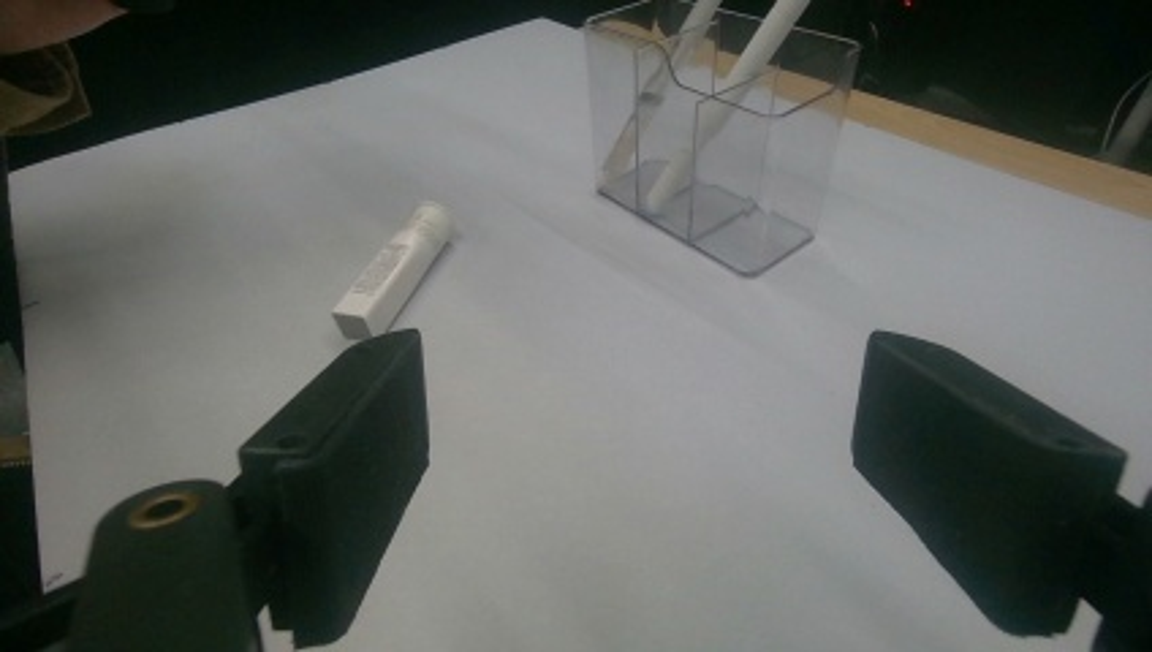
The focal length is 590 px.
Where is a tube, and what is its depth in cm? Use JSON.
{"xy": [392, 270], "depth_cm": 29.1}
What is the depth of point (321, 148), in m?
0.446
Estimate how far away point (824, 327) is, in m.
0.274
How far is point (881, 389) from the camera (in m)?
0.089
